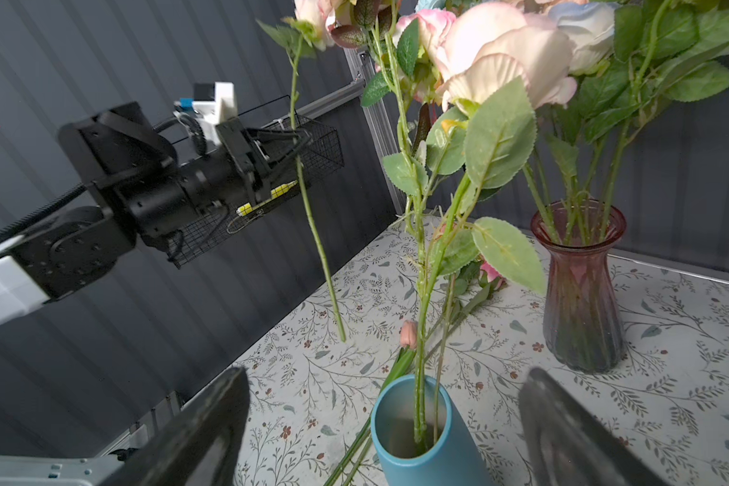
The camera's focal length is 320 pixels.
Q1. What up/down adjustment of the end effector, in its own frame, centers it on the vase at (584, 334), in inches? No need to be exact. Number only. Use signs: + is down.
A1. 9

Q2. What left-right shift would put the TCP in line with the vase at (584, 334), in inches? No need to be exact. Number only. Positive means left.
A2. -10

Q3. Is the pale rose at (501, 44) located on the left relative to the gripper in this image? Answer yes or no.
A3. No.

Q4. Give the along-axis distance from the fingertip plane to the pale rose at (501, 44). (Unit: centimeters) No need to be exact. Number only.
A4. 12

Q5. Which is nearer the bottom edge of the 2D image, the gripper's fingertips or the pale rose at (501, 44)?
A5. The gripper's fingertips.

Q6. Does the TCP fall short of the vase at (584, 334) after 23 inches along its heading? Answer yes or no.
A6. No.

